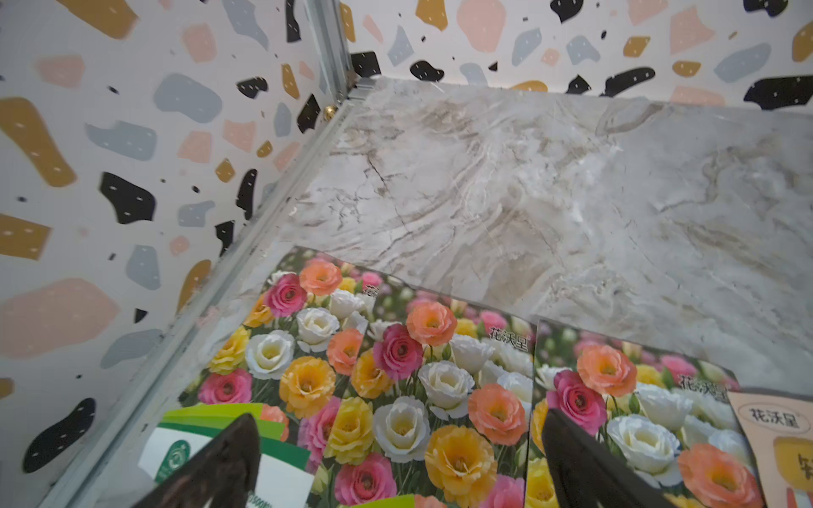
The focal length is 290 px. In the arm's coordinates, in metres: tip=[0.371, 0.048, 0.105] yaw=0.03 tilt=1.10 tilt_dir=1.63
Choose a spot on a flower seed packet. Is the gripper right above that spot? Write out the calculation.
Flower seed packet: at (430, 431)
Where the gripper would land: (412, 453)
Offset right in the image ≈ 0.011 m
Offset up in the image ≈ 0.012 m
Image right, in the arm's axes = (cos(yaw), sin(yaw)) = (cos(0.03), sin(0.03)) = (1.000, 0.030)
Image up, in the arm's axes = (-sin(yaw), cos(yaw)) = (-0.030, 1.000)
Move = offset right × image right + offset up × image up = 0.011 × (1.000, 0.030) + 0.012 × (-0.030, 1.000) = (0.011, 0.012) m
Goal = tip + move = (0.371, 0.048) + (0.011, 0.012) = (0.382, 0.060) m
Length of the move = √(0.011² + 0.012²) = 0.016 m
Lined up (within 0.02 m)? 0.016 < 0.02, so yes
